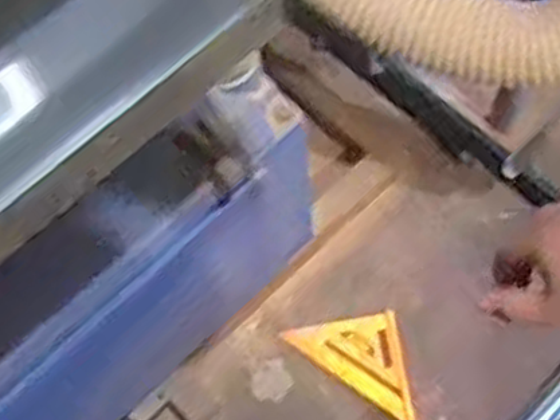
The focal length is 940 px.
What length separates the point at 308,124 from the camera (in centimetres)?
170.1

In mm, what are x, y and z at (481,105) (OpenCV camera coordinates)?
(317, -165, 1465)

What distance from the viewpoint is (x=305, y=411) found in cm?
142.9

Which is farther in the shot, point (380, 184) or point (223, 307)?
point (380, 184)

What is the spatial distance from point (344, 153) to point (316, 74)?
0.153m

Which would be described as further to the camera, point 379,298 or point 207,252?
point 379,298

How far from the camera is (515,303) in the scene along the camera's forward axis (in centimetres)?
66.1

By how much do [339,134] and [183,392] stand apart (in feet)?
1.674

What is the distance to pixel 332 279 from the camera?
5.149ft

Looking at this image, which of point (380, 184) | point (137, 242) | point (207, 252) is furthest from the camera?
point (380, 184)

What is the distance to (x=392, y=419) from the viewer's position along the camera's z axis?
1392mm

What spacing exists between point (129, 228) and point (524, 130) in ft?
2.206

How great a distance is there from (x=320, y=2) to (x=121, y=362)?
0.577 m

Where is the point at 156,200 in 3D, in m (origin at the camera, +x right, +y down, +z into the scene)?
(-0.144, -0.011, 1.102)

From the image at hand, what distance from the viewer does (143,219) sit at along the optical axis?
1.108m

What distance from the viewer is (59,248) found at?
1076mm

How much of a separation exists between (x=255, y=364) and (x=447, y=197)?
434 millimetres

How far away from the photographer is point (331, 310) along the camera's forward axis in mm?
1565

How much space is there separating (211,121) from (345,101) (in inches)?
19.11

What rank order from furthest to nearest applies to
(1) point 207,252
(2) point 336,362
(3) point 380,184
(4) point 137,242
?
(3) point 380,184
(2) point 336,362
(1) point 207,252
(4) point 137,242

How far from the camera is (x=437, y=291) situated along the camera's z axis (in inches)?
60.97

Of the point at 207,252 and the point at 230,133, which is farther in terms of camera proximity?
the point at 207,252

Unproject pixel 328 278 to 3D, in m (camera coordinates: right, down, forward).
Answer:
(0.081, 0.115, 1.569)
